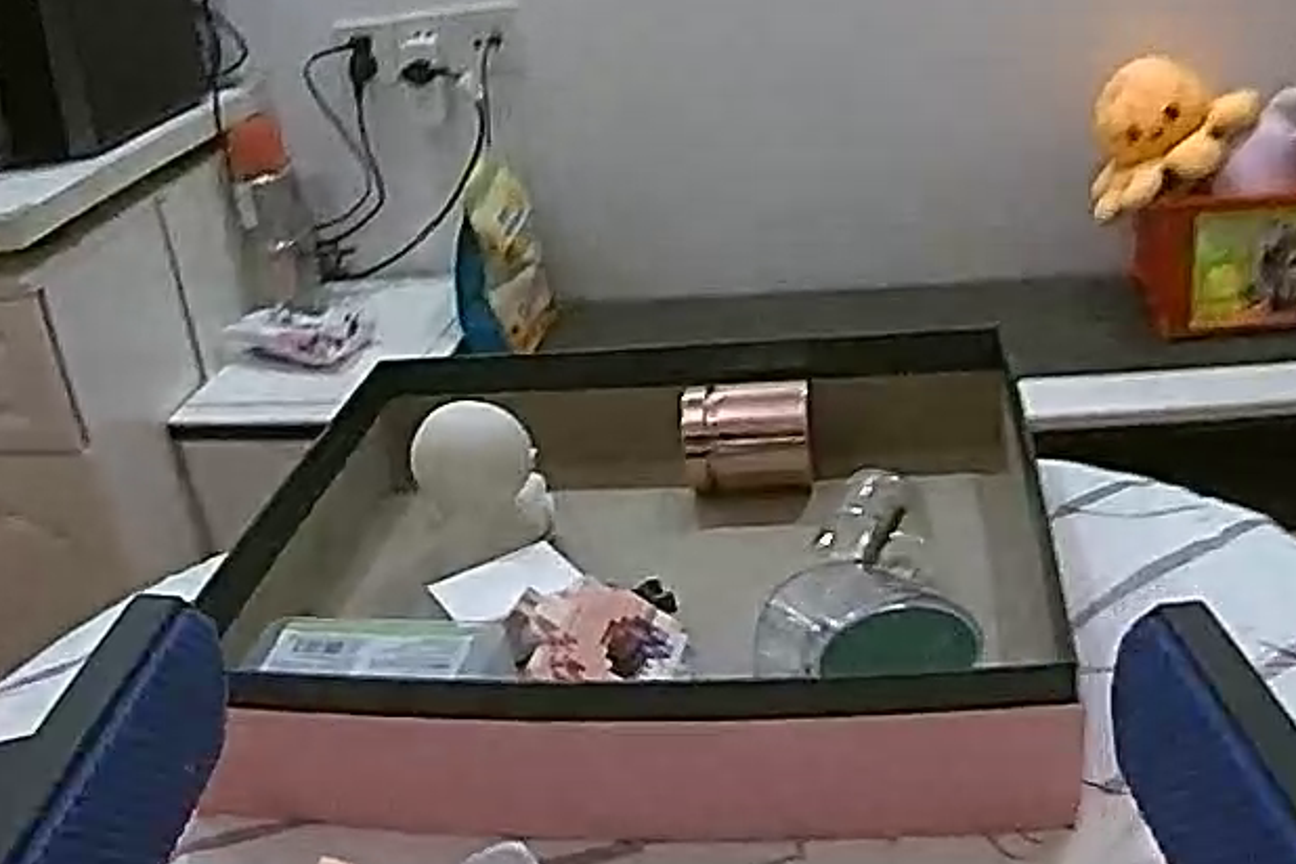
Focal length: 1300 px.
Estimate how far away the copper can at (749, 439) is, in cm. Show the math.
Real span ~ 5.1 cm
Opposite edges: (680, 439), (812, 439)
Span in the image = 812 - 680 = 132 px
Distance from the camera = focal length * real span / span in the image = 1300 * 5.1 / 132 = 50.2 cm
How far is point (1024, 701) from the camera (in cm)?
31.4
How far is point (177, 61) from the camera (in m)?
1.460
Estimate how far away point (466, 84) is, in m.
1.525
